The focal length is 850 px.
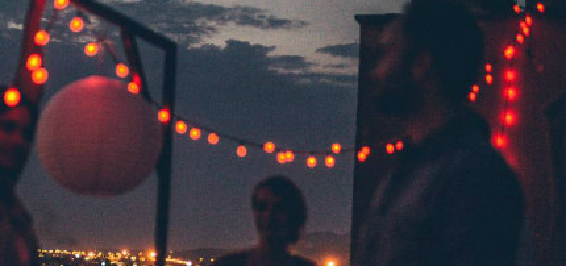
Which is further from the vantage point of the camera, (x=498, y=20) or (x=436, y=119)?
(x=498, y=20)

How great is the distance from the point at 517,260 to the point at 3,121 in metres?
1.53

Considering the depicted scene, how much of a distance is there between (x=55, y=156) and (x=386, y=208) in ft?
5.01

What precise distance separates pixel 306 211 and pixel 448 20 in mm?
1575

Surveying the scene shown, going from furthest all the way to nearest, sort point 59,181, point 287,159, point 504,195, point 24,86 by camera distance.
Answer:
point 287,159, point 59,181, point 24,86, point 504,195

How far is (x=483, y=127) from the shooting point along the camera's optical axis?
216cm

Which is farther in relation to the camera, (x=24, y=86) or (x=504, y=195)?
(x=24, y=86)

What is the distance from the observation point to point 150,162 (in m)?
3.38

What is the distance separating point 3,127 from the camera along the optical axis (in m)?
2.55

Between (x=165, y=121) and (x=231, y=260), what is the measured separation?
2.63ft

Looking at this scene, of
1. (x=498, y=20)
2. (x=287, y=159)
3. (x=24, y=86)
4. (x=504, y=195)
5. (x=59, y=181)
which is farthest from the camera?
(x=498, y=20)

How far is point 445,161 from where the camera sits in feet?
6.28

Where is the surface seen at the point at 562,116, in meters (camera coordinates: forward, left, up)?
(3.11, -0.95, 0.05)

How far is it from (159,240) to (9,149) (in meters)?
1.54

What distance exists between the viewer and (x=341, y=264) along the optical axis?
29.6ft

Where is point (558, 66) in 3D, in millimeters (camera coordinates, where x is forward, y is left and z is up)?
(7523, -2263, 545)

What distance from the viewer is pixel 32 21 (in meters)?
2.65

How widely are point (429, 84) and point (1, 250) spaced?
1.27 metres

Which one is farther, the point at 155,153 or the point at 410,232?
the point at 155,153

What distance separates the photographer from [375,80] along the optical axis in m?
2.12

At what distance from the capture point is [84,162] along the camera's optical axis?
308 centimetres

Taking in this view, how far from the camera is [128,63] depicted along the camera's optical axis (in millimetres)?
3622

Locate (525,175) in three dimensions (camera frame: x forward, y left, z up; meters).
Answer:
(7.58, -2.03, -0.37)
